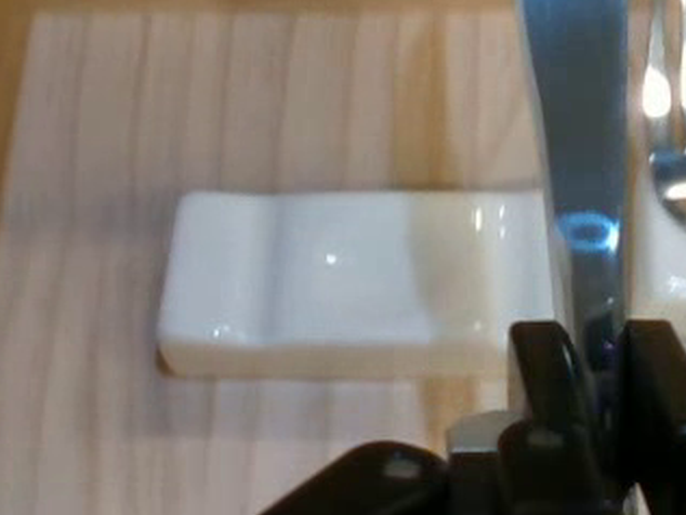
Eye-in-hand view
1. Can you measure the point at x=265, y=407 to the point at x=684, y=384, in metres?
0.179 metres.
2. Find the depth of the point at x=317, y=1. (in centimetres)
35.6 centimetres.
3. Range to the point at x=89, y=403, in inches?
12.9 inches.
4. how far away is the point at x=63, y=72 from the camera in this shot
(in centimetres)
36.5 centimetres.
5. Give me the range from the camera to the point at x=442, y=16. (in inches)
14.2 inches.
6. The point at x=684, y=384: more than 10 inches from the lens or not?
No.
